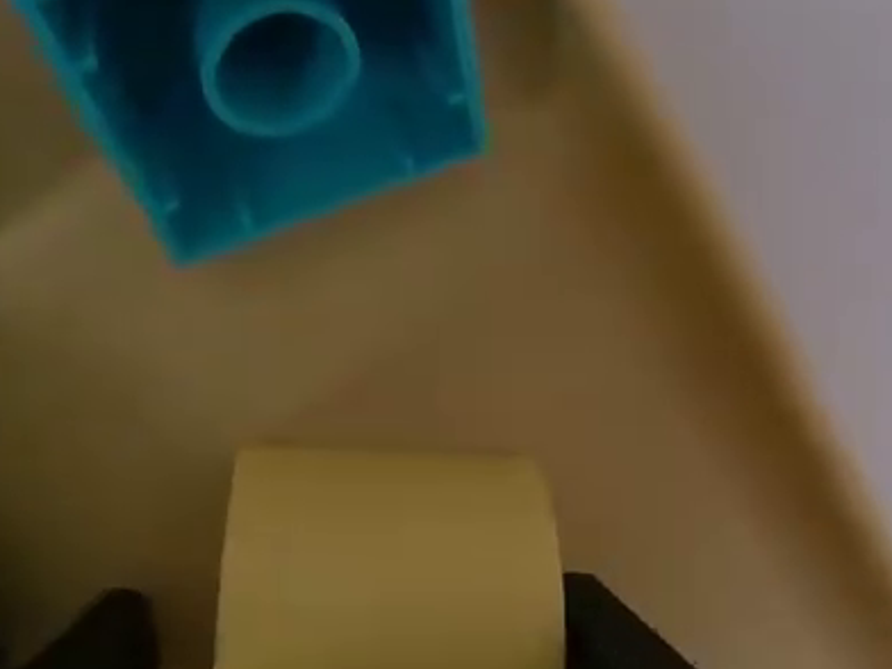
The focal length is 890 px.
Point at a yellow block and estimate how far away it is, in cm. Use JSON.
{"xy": [390, 629], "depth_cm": 8.3}
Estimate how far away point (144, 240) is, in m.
0.096
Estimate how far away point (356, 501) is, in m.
0.090
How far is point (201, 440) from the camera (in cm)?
9.9
